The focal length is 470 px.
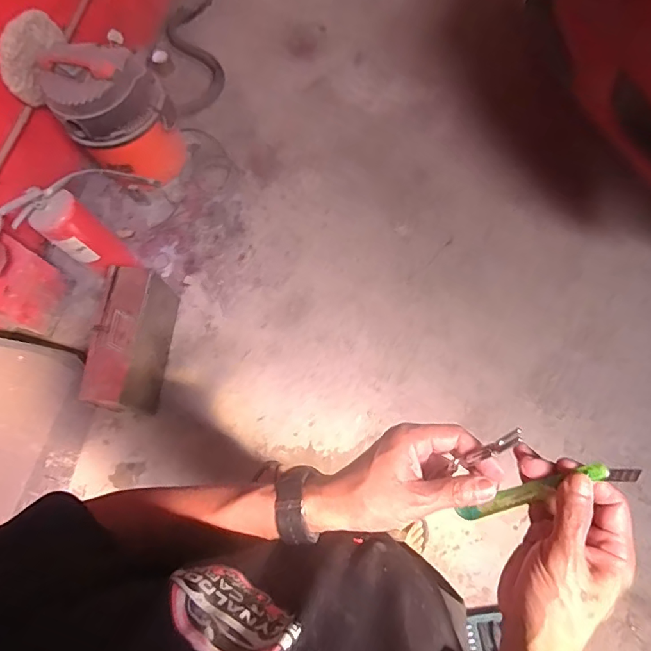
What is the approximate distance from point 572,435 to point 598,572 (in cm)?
112.7

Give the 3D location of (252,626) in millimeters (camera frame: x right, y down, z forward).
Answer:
(-42, 174, 280)

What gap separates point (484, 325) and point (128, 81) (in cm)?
126.9

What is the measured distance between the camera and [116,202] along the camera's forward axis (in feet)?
5.583

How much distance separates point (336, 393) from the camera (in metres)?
1.428

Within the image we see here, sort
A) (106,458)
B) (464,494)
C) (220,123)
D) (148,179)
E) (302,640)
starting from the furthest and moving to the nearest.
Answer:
1. (220,123)
2. (148,179)
3. (106,458)
4. (464,494)
5. (302,640)

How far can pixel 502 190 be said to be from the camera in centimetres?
159.1

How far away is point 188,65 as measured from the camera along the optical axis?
70.80 inches

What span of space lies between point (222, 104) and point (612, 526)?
72.09 inches

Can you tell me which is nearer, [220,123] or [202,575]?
[202,575]

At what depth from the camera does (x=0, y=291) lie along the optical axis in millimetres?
1281

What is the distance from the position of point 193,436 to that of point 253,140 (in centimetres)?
107.8

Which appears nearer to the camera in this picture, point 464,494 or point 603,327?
point 464,494

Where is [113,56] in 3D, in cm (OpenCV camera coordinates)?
(-58.3, -74.2, 126.2)

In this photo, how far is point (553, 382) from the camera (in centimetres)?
136.7

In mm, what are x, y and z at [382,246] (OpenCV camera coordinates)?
(191, -268, 1572)

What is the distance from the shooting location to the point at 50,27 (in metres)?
1.272

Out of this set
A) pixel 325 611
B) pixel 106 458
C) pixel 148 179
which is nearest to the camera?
pixel 325 611

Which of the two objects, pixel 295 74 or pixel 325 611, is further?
pixel 295 74

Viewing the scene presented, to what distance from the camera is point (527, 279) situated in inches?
58.93

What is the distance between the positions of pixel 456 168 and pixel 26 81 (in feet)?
4.387

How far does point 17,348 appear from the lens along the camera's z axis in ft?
4.116

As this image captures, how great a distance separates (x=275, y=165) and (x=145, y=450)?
1060 millimetres
